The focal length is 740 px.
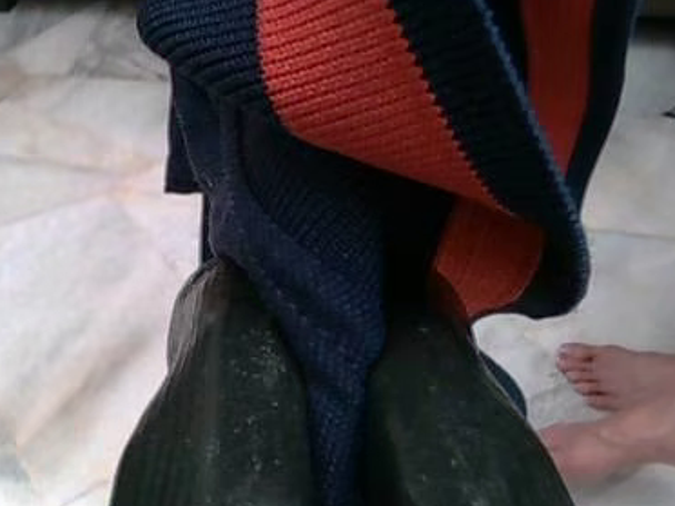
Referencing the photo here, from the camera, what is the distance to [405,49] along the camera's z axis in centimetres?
5.9

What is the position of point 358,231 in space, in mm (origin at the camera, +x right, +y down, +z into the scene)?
(2, -2, 70)

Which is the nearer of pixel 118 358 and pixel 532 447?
pixel 532 447

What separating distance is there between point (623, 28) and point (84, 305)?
40.67 inches

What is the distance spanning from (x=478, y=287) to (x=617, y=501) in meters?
0.90

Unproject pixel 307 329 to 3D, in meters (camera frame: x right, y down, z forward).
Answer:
(-0.003, 0.007, 0.065)

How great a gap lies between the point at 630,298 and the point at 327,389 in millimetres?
1075

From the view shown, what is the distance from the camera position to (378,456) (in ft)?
0.20

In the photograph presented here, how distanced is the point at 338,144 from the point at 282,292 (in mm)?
14

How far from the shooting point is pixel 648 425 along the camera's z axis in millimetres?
782

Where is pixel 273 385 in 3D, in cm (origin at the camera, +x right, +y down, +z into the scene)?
(-0.5, 1.1, 6.0)

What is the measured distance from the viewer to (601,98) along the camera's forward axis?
0.09m

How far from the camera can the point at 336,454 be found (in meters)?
0.06

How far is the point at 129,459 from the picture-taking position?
0.06 m

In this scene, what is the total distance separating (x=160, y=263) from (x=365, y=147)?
3.435ft

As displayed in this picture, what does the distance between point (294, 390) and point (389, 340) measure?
0.01 metres

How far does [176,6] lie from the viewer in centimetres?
7.0

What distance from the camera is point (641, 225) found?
1.15 meters

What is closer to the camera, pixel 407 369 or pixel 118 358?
pixel 407 369

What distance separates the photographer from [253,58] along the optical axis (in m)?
0.07

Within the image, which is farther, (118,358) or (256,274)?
(118,358)
